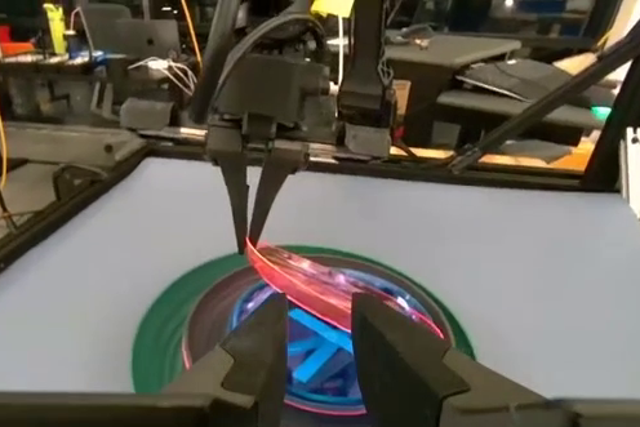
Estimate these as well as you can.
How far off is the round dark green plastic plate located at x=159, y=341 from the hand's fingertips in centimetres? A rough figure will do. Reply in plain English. Straight-line range from the fingertips to the round dark green plastic plate located at x=159, y=341: 23 cm.
